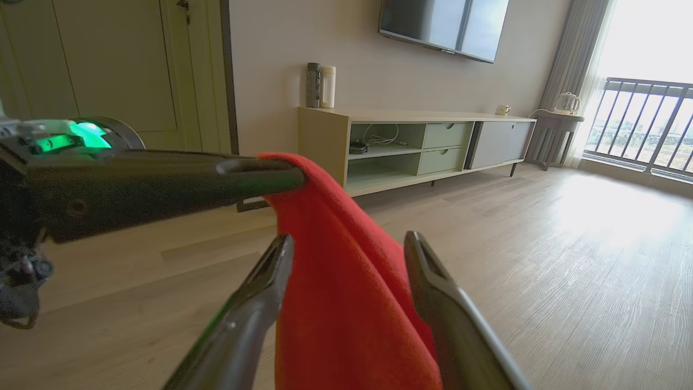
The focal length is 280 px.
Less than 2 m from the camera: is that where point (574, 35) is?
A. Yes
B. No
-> B. No
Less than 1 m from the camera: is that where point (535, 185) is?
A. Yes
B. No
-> B. No
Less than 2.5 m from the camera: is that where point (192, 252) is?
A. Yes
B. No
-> A. Yes
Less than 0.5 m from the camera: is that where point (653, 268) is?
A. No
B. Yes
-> A. No
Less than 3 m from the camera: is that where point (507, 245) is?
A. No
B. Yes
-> B. Yes
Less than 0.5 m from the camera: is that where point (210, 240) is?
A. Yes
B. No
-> B. No
